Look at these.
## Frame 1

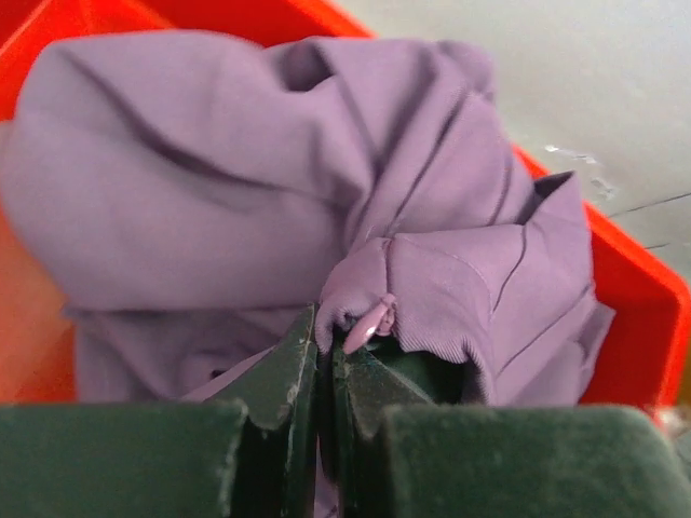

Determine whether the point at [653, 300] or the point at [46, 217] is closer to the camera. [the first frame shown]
The point at [46, 217].
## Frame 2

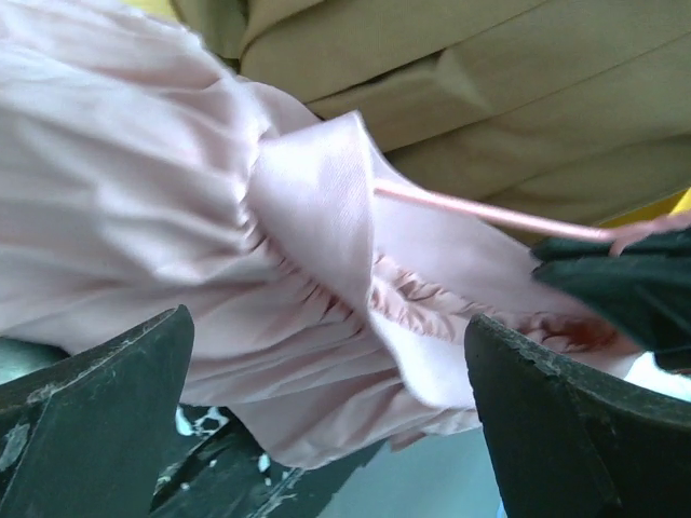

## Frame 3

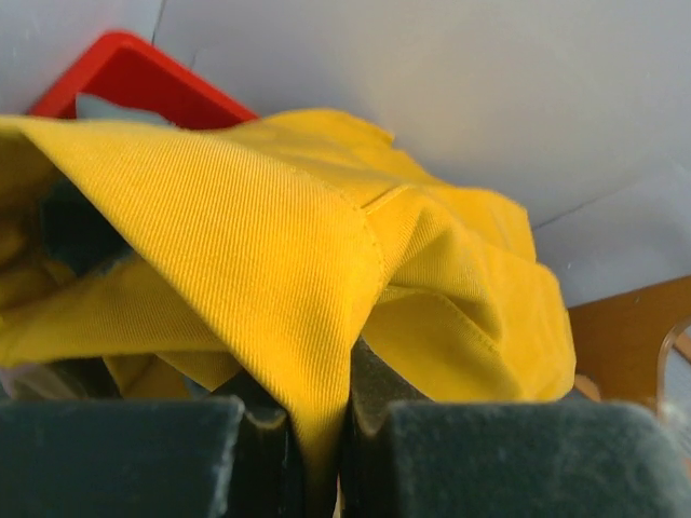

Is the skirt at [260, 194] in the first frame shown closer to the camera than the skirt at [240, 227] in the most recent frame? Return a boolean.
False
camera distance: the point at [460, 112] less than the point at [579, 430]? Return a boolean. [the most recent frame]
False
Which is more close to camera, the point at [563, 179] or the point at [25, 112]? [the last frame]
The point at [25, 112].
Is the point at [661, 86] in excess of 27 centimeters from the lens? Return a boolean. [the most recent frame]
True
